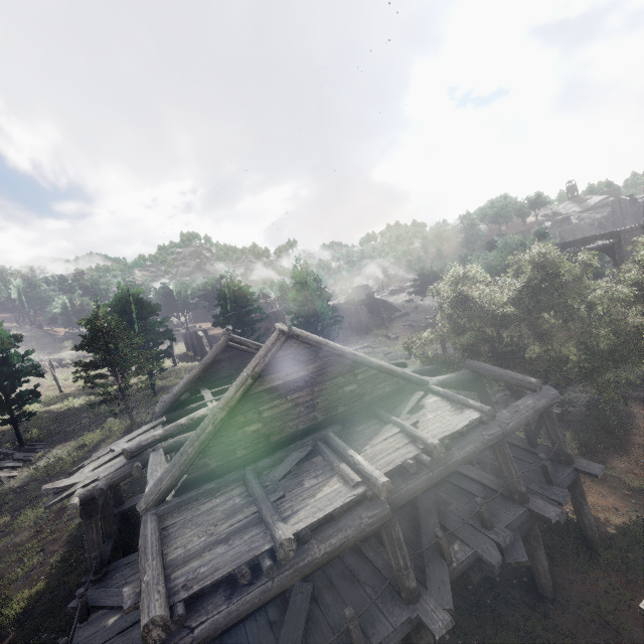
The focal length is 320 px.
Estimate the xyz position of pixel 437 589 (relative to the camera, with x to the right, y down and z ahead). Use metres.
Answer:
(2.49, 5.79, 6.97)

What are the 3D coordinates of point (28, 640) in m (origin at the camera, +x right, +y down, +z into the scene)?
(-9.50, 10.32, 10.43)

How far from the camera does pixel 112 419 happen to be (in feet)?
86.3

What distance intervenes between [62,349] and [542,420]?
3307 inches

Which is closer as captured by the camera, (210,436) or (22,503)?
(210,436)

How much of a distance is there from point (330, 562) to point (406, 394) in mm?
5045

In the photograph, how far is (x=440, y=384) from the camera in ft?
36.5

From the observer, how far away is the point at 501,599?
9086mm

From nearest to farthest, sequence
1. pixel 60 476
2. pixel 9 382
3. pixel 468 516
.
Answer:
pixel 468 516
pixel 60 476
pixel 9 382

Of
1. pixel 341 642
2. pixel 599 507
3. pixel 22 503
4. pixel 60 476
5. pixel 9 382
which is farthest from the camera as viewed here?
pixel 9 382

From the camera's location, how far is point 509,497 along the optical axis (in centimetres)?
912

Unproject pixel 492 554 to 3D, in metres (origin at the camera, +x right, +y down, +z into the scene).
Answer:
(4.01, 5.48, 7.58)

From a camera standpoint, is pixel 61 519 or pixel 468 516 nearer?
pixel 468 516

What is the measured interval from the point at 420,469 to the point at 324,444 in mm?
2430

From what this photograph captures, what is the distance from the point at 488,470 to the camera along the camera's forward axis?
1041 cm

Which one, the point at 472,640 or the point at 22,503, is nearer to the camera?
the point at 472,640

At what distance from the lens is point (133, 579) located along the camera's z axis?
9656mm

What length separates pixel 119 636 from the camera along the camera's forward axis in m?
7.85

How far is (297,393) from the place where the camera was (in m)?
8.83

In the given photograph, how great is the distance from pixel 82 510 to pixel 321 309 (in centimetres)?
1945

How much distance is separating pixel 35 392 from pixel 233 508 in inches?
1087

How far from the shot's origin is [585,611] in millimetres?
8484

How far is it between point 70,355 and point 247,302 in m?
45.0
